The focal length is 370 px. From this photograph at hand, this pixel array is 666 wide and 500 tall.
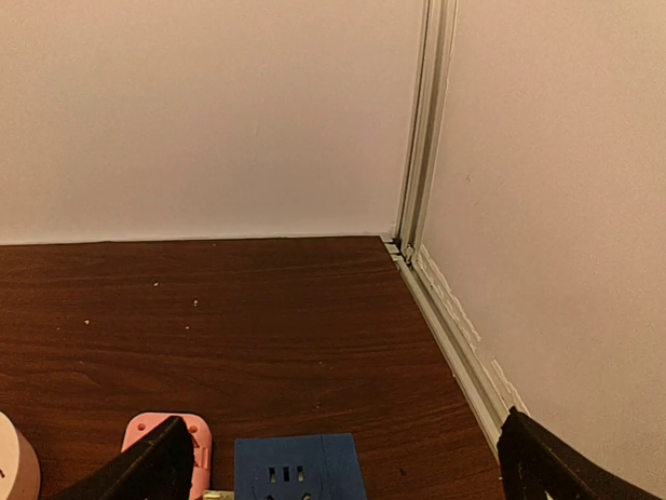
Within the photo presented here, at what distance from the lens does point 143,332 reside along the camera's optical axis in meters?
0.294

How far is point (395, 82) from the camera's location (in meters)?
0.418

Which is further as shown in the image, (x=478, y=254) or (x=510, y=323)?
(x=478, y=254)

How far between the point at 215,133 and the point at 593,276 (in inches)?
16.32

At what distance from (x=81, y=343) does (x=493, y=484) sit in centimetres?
34.6

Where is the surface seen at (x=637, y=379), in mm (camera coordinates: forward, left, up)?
(157, -182, -79)

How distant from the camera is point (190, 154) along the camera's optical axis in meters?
0.421

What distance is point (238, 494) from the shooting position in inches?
5.18

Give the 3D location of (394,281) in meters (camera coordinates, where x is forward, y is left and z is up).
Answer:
(0.390, -0.066, -0.034)

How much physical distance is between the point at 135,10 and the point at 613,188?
0.500m

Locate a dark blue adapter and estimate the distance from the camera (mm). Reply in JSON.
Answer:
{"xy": [298, 471], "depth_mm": 147}

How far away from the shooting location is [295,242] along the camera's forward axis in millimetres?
455

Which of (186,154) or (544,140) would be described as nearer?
(544,140)

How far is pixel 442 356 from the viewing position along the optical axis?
0.295m

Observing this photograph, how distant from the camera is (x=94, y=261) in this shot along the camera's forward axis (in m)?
0.381

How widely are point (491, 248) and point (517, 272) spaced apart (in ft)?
0.155

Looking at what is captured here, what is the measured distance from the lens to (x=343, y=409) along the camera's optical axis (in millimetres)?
245

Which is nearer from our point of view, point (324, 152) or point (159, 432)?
point (159, 432)
